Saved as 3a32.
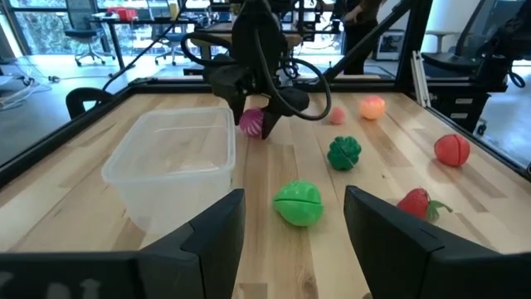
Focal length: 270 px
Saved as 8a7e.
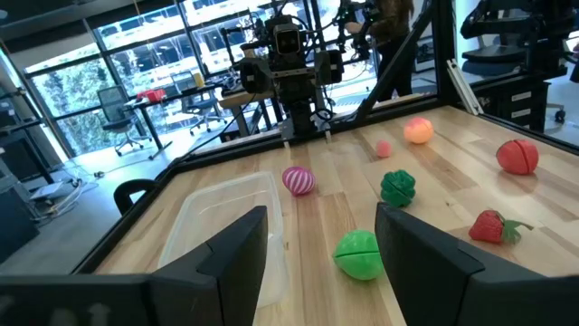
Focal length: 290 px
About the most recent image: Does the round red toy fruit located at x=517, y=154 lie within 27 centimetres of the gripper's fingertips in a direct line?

No

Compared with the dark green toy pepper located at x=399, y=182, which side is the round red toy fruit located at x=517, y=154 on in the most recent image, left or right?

right

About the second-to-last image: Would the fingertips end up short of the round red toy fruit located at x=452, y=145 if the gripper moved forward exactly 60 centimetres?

No

